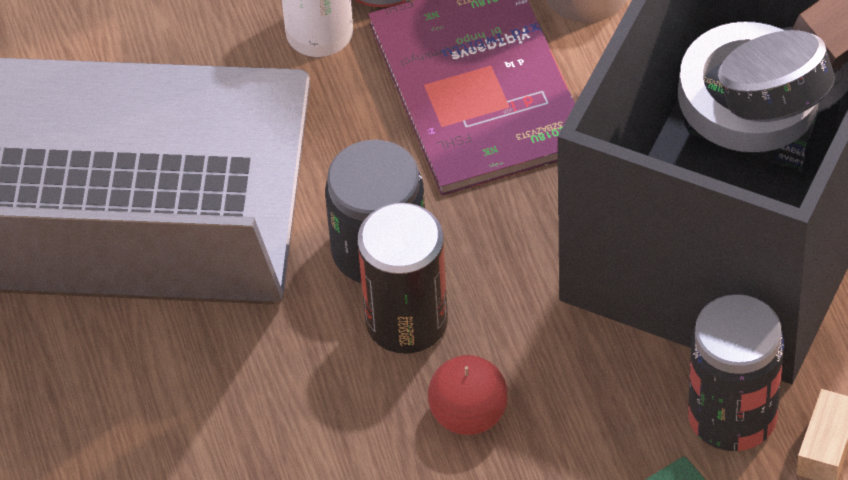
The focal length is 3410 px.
The camera is separated from the jar near (735, 372) by 2.55 m.
From the viewpoint of this photo, the book near (475, 86) is 2.84 m away.
The can near (403, 278) sits 2.62 m from the camera.
The straight-line distance between the book near (475, 86) and the laptop near (148, 166) is 0.28 m.
The laptop near (148, 166) has a depth from the camera of 2.81 m.
From the lens, pixel (779, 265) is about 2.56 m away.
Relative to the camera, pixel (118, 327) sits at a depth of 2.73 m.
In this image, the depth of pixel (556, 241) is roughly 2.77 m.
